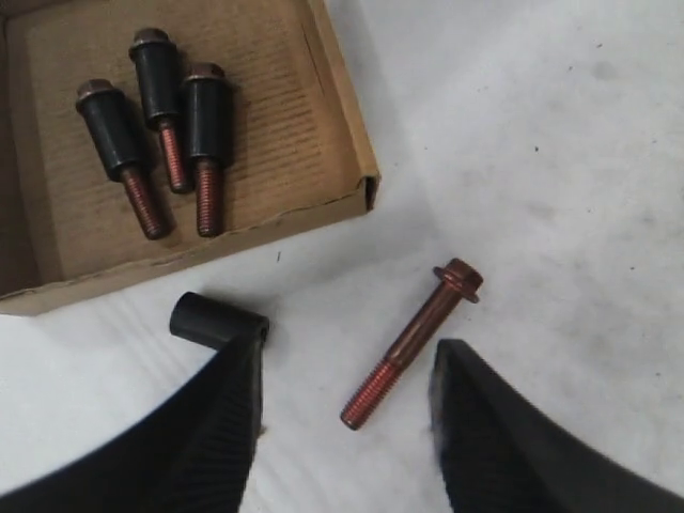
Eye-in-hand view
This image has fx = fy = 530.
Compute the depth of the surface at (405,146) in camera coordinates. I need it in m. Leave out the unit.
0.23

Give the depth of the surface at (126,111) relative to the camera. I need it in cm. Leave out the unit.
23

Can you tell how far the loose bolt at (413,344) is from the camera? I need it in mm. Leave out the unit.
200

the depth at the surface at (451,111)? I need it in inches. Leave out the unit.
9

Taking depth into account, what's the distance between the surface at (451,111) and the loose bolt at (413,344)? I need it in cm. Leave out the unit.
11

